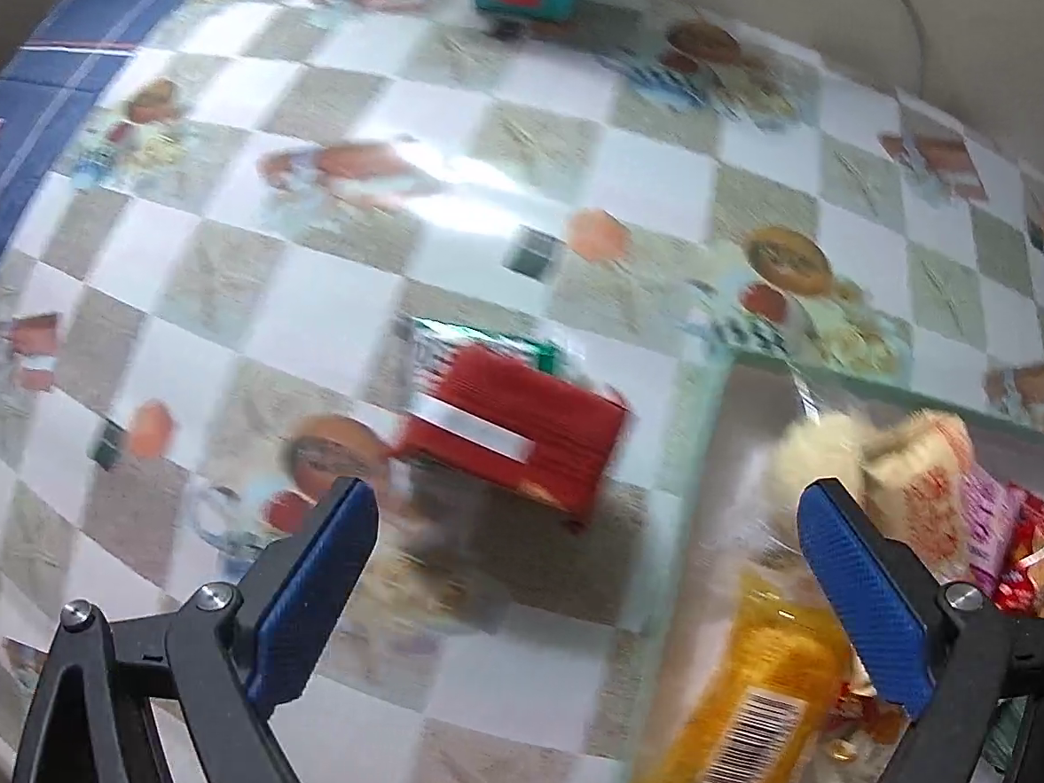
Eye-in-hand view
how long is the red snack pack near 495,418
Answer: 67 mm
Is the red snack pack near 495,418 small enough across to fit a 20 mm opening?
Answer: No
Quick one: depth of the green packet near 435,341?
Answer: 209 mm
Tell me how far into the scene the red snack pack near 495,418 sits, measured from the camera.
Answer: 175 mm
